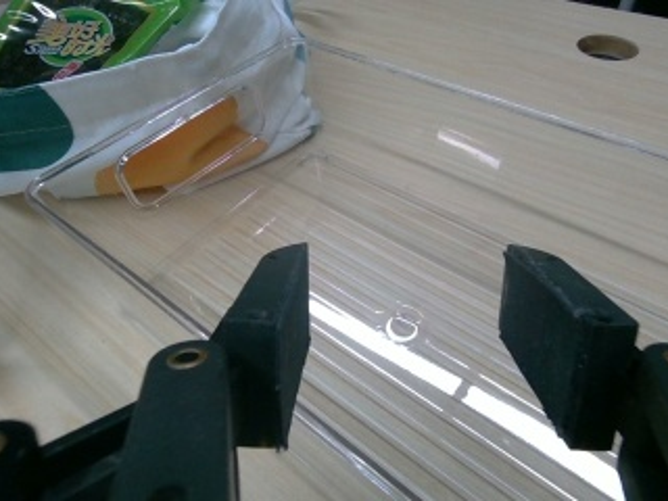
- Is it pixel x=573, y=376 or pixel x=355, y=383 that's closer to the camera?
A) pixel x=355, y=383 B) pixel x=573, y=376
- B)
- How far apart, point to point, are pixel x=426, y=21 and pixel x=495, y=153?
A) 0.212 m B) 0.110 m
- A)
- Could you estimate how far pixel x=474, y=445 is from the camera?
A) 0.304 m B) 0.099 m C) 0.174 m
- C)
